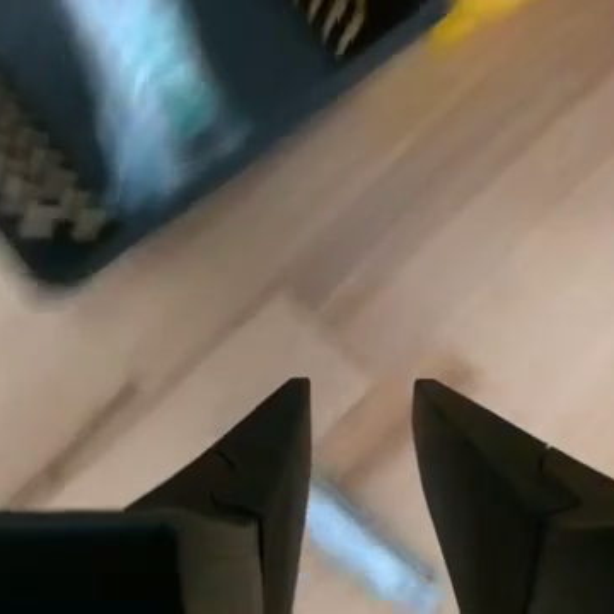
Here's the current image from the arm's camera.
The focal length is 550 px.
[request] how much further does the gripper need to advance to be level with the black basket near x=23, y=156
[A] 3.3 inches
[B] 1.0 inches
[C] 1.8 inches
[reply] C
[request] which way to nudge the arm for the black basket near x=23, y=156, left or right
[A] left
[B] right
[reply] A
